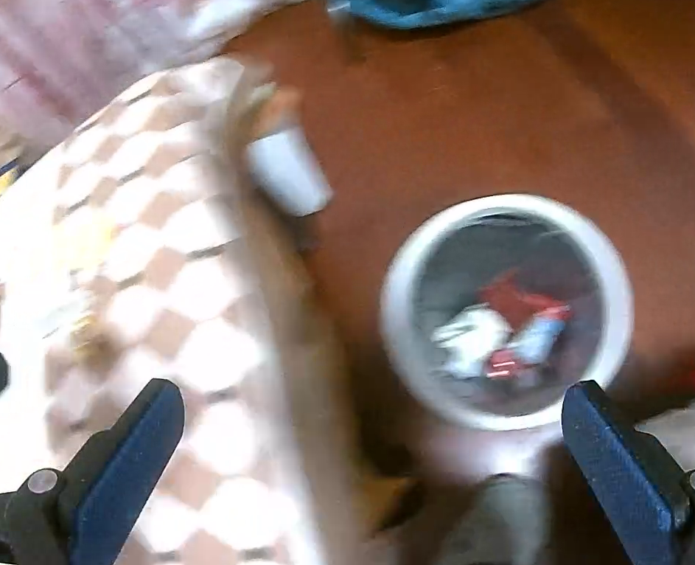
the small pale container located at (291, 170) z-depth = 708 millimetres.
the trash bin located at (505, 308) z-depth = 587 millimetres.
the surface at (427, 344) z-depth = 527 millimetres.
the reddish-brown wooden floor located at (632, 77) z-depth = 740 millimetres.
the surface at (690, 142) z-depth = 667 millimetres.
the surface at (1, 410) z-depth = 384 millimetres.
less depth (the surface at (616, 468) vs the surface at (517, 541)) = The surface at (616, 468).
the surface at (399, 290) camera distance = 473 millimetres.
